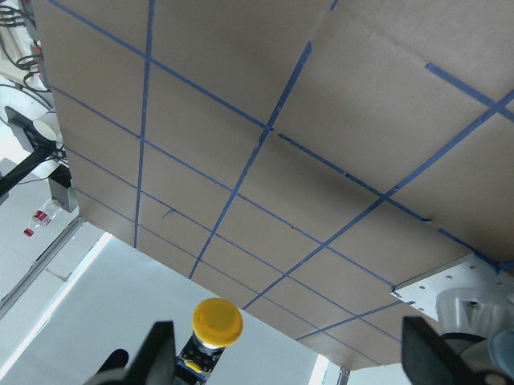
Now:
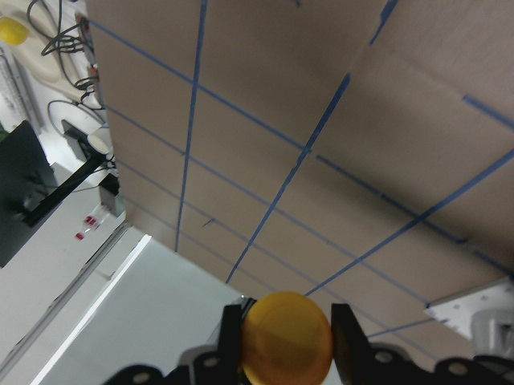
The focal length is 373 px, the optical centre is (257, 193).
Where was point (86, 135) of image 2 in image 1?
[32, 121]
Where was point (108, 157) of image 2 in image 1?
[58, 146]
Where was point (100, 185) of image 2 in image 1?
[50, 177]
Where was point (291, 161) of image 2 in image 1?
[252, 141]
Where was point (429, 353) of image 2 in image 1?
[396, 337]
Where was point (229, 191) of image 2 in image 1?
[189, 177]
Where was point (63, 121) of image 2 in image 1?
[6, 108]
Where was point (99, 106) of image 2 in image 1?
[44, 88]
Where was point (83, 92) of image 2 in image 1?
[25, 72]
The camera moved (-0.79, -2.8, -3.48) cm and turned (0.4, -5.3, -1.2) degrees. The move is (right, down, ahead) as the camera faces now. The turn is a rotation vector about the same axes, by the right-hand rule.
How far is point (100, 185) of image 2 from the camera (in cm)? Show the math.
Match in image 1: (50, 177)
Lens distortion: small
Corrected for the turn = (50, 177) rotated by (-0.4, 5.3, 1.2) degrees = (93, 176)
Shift in y = 176 − 185 = -9 px, too small to triangulate
Estimated depth ≈ 139.1 cm
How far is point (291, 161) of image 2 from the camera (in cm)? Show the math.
Match in image 1: (252, 141)
Lens distortion: small
Corrected for the turn = (252, 141) rotated by (-0.4, 5.3, 1.2) degrees = (288, 144)
Shift in y = 144 − 161 = -17 px
Pixels from centre = 144 − 193 = -49 px
Depth = (focal length × move down − pixels from centre × move ahead) / shift = (373 × (-2.8) − (-49) × (-3.48)) / (-17) = (-1044.4 − 170.52) / (-17) = -1214.92 / (-17) = 71.5 cm
